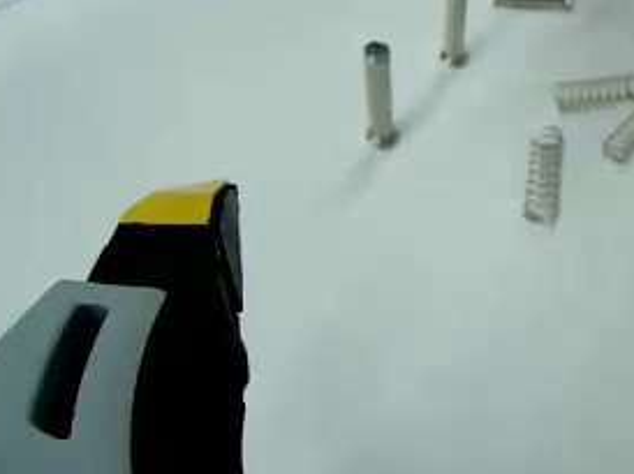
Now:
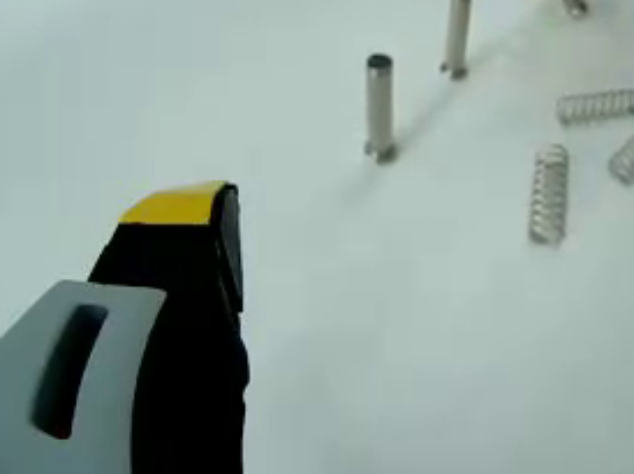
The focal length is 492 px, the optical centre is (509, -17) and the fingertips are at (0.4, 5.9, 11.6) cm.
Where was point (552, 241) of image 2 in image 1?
[547, 219]
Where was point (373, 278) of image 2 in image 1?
[373, 261]
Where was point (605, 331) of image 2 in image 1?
[599, 311]
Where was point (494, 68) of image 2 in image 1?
[491, 55]
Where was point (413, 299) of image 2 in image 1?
[411, 281]
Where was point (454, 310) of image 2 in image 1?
[451, 292]
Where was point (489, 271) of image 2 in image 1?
[486, 259]
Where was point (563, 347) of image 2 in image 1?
[557, 327]
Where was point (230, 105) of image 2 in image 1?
[234, 100]
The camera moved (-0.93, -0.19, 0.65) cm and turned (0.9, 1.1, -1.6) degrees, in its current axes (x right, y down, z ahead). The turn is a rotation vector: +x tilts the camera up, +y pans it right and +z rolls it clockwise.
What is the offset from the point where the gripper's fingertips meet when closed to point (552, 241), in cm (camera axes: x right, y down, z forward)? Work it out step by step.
Same point in image 1: (547, 219)
Lens distortion: too large to triangulate
Estimated depth ≈ 19.7 cm
Right of the camera ≈ 1.9 cm
Down from the camera ≈ 11.5 cm
Offset = (right, down, depth) - fingertips = (1.9, 11.5, 19.7) - (0.4, 5.9, 11.6) = (1.5, 5.6, 8.1) cm
Is that point where the fingertips would close? no
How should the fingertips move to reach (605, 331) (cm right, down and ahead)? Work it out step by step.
Same point in image 1: (599, 311)
Lens distortion: too large to triangulate
Estimated depth ≈ 15.8 cm
Right of the camera ≈ 3.8 cm
Down from the camera ≈ 14.0 cm
Offset = (right, down, depth) - fingertips = (3.8, 14.0, 15.8) - (0.4, 5.9, 11.6) = (3.4, 8.1, 4.2) cm
Is that point where the fingertips would close? no
